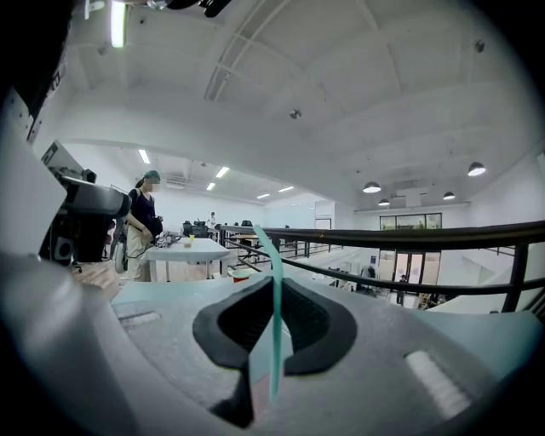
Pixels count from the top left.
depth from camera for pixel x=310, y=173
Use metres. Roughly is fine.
I'd say 4.02 metres.
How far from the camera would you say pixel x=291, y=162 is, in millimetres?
About 3497 millimetres.
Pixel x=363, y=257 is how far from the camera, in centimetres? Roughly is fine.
The depth is 706 centimetres.
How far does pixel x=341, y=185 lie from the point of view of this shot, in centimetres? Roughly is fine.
544 centimetres or so.
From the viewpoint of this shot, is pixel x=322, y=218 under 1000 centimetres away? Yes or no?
yes
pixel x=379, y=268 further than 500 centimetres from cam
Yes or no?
yes
